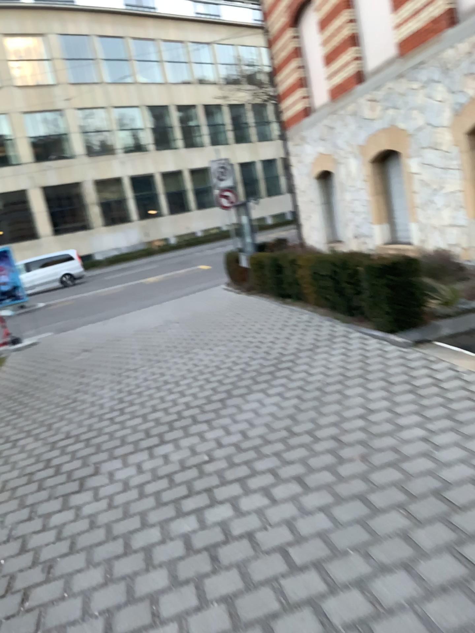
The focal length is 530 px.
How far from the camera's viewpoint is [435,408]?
3.61 meters

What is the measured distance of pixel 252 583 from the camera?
221 cm

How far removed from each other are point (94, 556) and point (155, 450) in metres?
1.25

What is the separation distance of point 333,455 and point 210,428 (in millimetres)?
1233

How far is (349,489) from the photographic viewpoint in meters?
2.79

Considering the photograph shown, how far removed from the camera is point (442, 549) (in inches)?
84.8

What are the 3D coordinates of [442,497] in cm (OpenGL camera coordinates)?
(98, -89, -252)

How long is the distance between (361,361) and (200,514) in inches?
99.3

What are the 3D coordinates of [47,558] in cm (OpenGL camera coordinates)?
(-100, -131, -279)

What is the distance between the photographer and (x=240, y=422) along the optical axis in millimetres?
4145

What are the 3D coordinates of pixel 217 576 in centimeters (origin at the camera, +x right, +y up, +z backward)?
(-8, -116, -231)

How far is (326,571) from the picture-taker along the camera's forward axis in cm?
218

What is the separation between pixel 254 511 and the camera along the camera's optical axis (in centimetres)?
278

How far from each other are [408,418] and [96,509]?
6.79ft

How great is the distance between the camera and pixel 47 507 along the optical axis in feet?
11.2

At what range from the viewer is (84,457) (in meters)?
4.11
